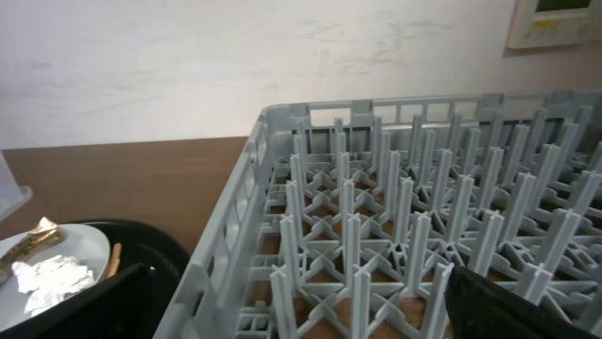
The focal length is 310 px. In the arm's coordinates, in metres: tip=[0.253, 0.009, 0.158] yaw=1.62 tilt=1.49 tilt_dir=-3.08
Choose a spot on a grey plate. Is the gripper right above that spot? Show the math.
Grey plate: pixel (85, 244)
Spot straight below the gripper: below the image
Offset right in the image ≈ -0.267 m
Offset up in the image ≈ 0.200 m
Image right, in the arm's axes = (cos(yaw), sin(yaw)) = (cos(1.62), sin(1.62)) = (-0.049, 0.999)
Image up, in the arm's axes = (-sin(yaw), cos(yaw)) = (-0.999, -0.049)
Move = offset right × image right + offset up × image up = -0.267 × (-0.049, 0.999) + 0.200 × (-0.999, -0.049) = (-0.187, -0.277) m
Goal = tip + move = (0.253, 0.009) + (-0.187, -0.277) = (0.066, -0.268) m
Length of the move = √((-0.187)² + (-0.277)²) = 0.334 m
Lined up (within 0.02 m)? 0.334 ≥ 0.02, so no
